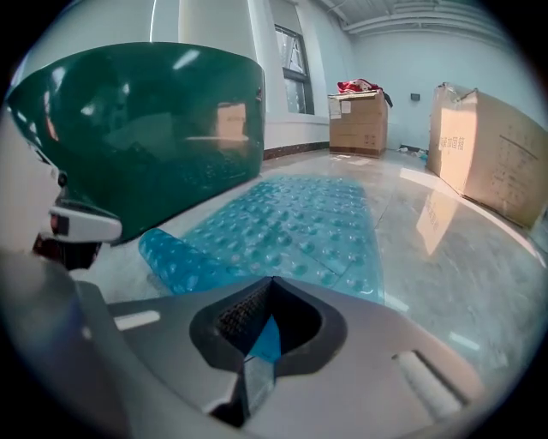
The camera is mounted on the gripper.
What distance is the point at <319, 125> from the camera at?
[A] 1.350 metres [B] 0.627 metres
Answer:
[A] 1.350 metres
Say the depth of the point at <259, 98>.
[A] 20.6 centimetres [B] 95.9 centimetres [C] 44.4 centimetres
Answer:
[C] 44.4 centimetres
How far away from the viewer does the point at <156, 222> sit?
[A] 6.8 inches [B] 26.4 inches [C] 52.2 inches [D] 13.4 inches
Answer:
[D] 13.4 inches
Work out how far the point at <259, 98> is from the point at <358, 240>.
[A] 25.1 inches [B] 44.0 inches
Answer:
[A] 25.1 inches
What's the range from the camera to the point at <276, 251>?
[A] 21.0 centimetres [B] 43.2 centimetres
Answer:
[A] 21.0 centimetres
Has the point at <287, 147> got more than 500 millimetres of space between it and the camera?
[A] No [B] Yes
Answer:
[B] Yes
